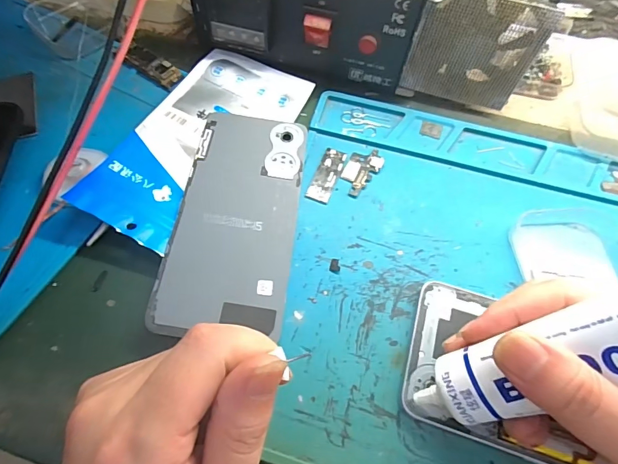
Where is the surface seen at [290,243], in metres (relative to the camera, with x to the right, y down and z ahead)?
(-0.012, 0.007, 0.249)

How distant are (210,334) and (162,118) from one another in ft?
0.613

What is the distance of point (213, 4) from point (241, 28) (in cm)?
2.4

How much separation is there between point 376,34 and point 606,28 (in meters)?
0.243

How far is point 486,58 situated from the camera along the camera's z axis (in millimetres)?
274

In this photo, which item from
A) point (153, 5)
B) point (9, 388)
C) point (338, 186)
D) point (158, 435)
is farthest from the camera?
point (153, 5)

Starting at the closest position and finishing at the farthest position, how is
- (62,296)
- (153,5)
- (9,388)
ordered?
(9,388) < (62,296) < (153,5)

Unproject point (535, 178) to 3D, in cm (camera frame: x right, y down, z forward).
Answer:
(15.5, -3.7, 28.1)

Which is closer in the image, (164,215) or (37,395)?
(37,395)

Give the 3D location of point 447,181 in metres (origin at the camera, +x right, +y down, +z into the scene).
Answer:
(0.094, -0.035, 0.279)

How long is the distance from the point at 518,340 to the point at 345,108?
20.8 centimetres

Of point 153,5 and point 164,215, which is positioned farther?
point 153,5

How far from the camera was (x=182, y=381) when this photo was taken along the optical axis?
0.134 meters

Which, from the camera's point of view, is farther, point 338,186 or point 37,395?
point 338,186

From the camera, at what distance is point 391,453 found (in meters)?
0.201

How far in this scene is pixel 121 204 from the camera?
9.55 inches

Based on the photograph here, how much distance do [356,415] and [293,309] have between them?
6.2 centimetres

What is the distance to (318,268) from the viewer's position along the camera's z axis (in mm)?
244

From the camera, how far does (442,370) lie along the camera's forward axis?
18.4 centimetres

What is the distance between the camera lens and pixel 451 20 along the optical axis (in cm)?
25.8

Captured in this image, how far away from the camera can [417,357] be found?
0.216m

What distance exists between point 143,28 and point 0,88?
0.121 m

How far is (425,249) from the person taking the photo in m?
0.254
